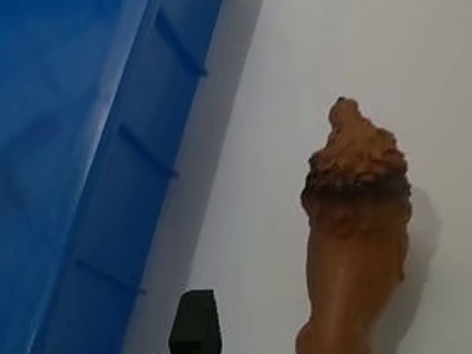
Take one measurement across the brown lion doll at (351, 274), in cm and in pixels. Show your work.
Actual span ~ 3.0 cm
Edges: (307, 273), (404, 276)
Span in the image = sqrt((404 - 307)**2 + (276 - 273)**2) = 97 px
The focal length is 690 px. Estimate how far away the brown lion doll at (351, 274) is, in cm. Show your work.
Distance = focal length * actual span / span in the image = 690 * 3.0 / 97 = 21.3 cm
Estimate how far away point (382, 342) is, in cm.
24.0
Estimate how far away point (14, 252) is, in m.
0.27
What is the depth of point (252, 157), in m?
0.28
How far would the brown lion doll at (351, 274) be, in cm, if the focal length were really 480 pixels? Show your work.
Distance = focal length * actual span / span in the image = 480 * 3.0 / 97 = 14.8 cm
